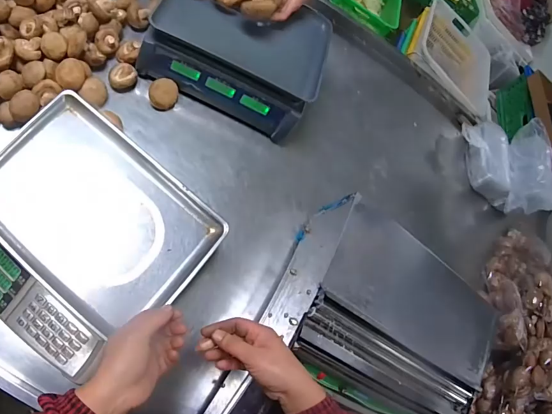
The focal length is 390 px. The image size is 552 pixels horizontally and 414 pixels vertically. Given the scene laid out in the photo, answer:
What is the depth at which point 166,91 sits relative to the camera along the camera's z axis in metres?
0.69

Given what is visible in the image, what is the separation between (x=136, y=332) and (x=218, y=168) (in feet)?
1.38

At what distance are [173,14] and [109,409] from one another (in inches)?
25.38

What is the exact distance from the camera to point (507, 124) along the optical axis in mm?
1568

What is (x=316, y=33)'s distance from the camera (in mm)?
764

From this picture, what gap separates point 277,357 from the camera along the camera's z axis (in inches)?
17.19

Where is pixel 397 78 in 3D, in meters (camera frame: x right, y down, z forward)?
(0.360, -0.338, 1.019)

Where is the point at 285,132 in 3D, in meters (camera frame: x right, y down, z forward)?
(0.022, -0.146, 0.768)

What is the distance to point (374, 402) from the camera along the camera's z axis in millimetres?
625

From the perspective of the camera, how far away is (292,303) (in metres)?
0.61

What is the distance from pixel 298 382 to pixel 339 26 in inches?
34.99

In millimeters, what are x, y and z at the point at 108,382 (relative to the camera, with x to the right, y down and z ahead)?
(-154, 180, 338)

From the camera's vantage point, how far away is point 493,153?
3.351 feet

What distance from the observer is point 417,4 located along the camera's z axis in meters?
1.98

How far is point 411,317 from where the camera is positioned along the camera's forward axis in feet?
2.08
